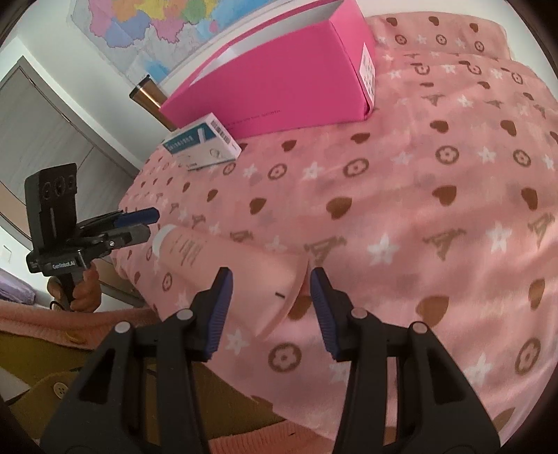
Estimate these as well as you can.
(1) Camera-to-storage box @ (279, 87) range?
[1] 29 cm
[2] 18 cm
Solution: 2
(2) Is the camera closer to the copper tumbler @ (150, 94) than to point (126, 236)?
[1] Yes
[2] No
Solution: 2
(3) Report the depth value at the medicine box @ (202, 143).
[1] 25 cm
[2] 18 cm
Solution: 1
(4) Report the depth value at point (96, 202).
[1] 109 cm
[2] 57 cm
[3] 29 cm
[4] 210 cm
Solution: 1
(5) What's the range from the camera to point (252, 265)?
[1] 10 cm
[2] 15 cm
Solution: 2
(6) dist point (126, 236) to the medicine box @ (202, 143)?
[1] 15 cm
[2] 9 cm
Solution: 1
